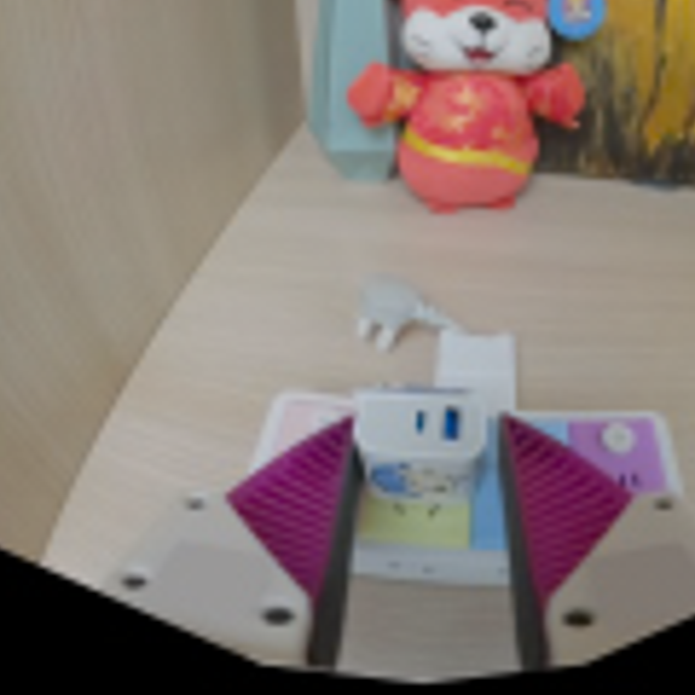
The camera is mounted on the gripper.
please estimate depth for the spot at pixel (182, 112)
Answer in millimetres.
308 millimetres
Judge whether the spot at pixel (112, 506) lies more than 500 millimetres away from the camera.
No
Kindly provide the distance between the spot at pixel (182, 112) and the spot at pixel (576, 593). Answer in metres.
0.343 metres
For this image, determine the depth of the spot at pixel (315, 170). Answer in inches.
17.8 inches
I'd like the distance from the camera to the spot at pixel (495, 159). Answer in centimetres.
33.8 centimetres
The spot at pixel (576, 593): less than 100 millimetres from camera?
Yes
